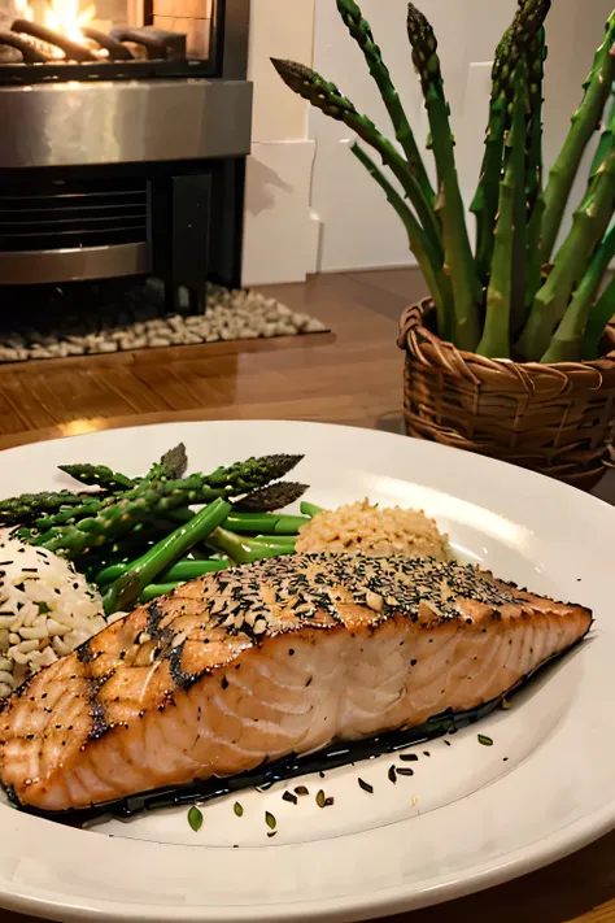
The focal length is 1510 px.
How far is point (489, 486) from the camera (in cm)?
76.6
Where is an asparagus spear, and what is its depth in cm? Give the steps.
Location: (506, 230)
Opposite edges: (493, 357), (524, 64)
Span in the image = √((524 - 493)² + (357 - 64)²) = 295 px
Actual span ≈ 16.0 cm
Distance from the camera = focal length · actual span / span in the image = 1510 · 16.0 / 295 = 81.9 cm
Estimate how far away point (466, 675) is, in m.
0.63
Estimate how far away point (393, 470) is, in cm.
78.9
